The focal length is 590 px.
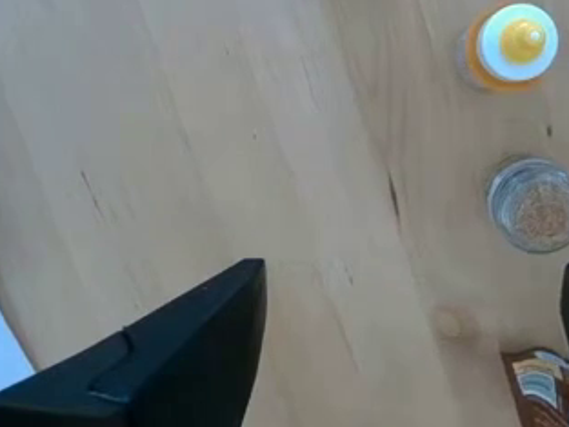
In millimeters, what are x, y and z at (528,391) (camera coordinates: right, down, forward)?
(113, 83, 265)

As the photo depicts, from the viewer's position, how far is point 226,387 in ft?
0.288

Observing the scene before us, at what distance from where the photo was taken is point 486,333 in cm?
31.9

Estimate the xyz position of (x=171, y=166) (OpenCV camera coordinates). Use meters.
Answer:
(-0.061, -0.027, 0.338)

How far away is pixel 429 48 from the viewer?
11.56 inches

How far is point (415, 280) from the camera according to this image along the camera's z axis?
12.64 inches

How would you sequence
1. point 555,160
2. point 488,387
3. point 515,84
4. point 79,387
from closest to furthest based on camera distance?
point 79,387 < point 515,84 < point 555,160 < point 488,387

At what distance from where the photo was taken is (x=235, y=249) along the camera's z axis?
340 millimetres

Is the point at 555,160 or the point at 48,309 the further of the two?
the point at 48,309

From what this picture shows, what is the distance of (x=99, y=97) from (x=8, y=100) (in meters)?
0.055

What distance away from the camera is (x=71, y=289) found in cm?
36.8

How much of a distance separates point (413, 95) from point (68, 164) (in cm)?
19.9

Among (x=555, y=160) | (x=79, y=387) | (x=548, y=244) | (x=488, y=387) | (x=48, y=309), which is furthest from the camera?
(x=48, y=309)

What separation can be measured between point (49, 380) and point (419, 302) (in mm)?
277

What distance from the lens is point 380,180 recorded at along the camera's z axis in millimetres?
314

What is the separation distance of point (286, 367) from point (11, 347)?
0.165 meters

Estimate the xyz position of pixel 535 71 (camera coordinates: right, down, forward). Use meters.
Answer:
(0.089, -0.050, 0.197)

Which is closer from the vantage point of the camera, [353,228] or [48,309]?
[353,228]

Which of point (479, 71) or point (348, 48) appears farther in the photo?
point (348, 48)

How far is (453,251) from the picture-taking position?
31.3cm

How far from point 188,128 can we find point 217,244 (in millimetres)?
67

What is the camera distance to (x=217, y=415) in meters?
0.085

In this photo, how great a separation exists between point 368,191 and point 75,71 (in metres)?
0.175
